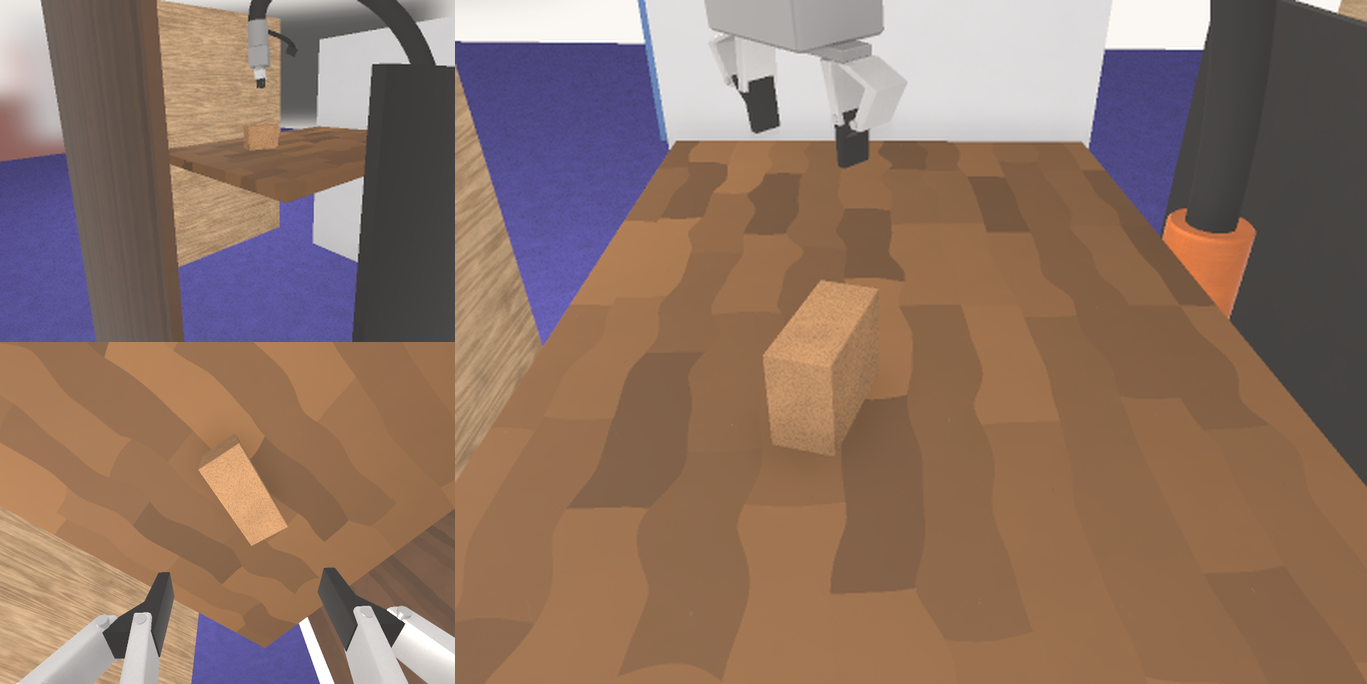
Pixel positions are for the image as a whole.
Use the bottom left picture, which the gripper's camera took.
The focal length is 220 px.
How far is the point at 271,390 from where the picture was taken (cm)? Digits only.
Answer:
24.7
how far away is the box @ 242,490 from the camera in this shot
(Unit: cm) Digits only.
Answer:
21.8
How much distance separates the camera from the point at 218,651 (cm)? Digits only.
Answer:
145.4
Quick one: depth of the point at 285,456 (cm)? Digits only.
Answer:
27.9
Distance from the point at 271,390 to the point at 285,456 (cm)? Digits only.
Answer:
7.6
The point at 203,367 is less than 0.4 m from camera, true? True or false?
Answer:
True.
